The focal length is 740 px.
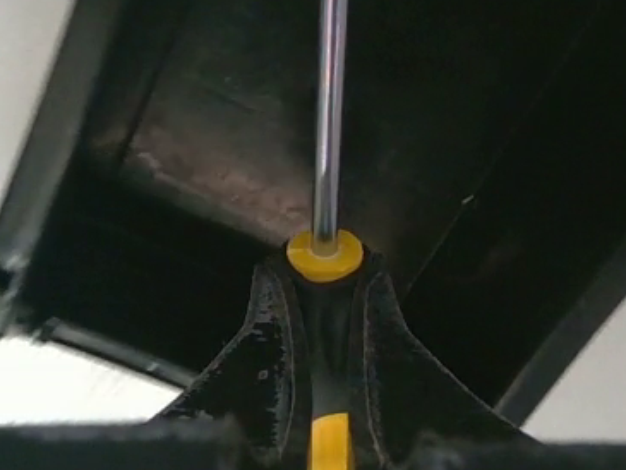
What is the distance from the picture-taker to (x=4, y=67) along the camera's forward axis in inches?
8.21

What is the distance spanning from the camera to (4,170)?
0.226 m

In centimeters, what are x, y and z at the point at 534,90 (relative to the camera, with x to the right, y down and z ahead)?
(6.1, -4.0, 20.1)

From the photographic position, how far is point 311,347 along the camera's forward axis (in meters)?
0.101

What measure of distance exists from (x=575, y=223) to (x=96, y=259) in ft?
0.414

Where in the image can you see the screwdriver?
[335,40]

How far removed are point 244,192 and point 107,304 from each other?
5.1cm

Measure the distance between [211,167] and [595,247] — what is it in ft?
0.379

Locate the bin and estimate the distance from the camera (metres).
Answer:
(71,91), 0.143 metres

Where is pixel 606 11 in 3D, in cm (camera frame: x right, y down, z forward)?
(7.7, -5.8, 18.7)

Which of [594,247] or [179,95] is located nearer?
[594,247]

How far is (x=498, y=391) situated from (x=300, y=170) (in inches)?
3.50

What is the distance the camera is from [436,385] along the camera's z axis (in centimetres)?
8.7

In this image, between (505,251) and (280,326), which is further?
(505,251)

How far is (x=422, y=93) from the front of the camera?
0.666ft

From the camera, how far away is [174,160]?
0.720ft

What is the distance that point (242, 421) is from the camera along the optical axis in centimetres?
7.8

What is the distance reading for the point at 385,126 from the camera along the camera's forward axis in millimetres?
209

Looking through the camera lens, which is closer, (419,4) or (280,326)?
(280,326)
